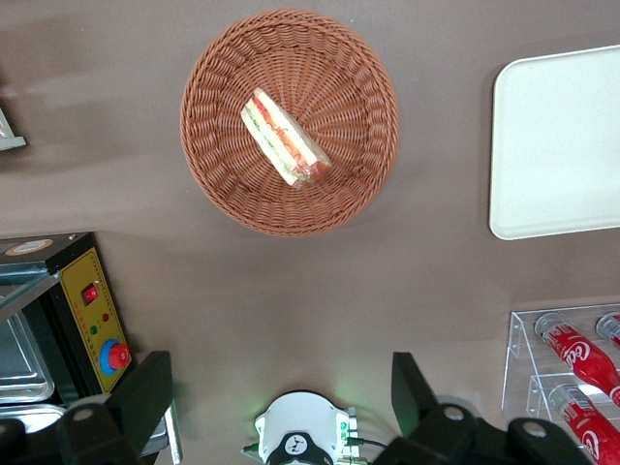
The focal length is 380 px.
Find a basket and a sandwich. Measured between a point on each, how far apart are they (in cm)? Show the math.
Basket: pixel (338, 68), depth ~ 50.9 cm
Sandwich: pixel (285, 138), depth ~ 46.2 cm
Offset across the image ~ 12.8 cm
Depth offset = 50.9 - 46.2 = 4.7 cm
Distance = sqrt(offset across the image**2 + depth offset**2) = sqrt(12.8**2 + 4.7**2) = 13.6 cm
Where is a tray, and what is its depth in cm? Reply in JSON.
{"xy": [561, 145], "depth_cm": 55.1}
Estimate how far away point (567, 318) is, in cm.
65.5
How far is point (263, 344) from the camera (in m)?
0.695
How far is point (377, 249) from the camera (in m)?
0.620
